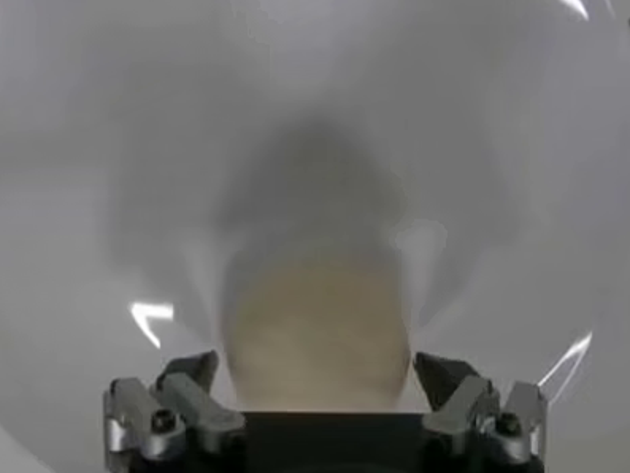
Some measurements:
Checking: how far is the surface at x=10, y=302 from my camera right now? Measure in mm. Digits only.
221
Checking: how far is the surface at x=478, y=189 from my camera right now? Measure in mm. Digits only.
253
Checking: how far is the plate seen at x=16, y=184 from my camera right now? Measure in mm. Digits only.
219
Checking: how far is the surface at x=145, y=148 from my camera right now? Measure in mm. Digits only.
230
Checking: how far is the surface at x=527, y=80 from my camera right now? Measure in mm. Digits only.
248
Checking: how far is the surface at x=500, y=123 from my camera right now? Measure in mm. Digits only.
250
